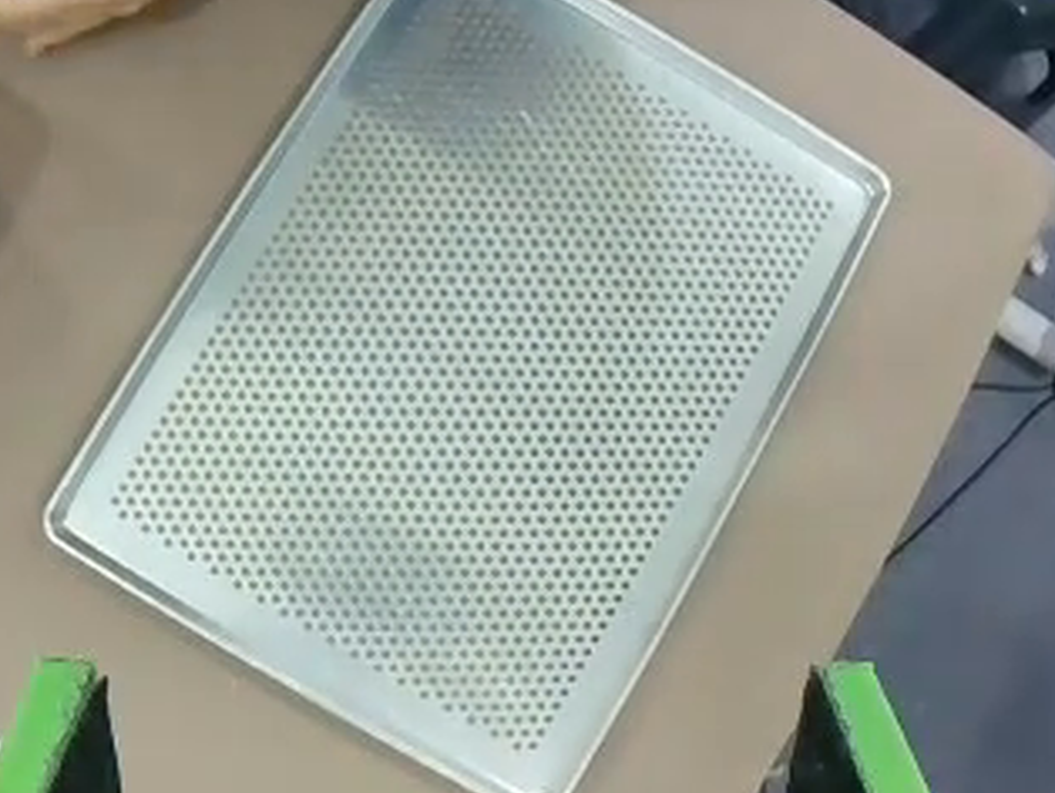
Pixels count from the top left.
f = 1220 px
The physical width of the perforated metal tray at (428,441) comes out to three hundred eight millimetres.
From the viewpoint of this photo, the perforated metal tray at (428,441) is six hundred thirty millimetres away.
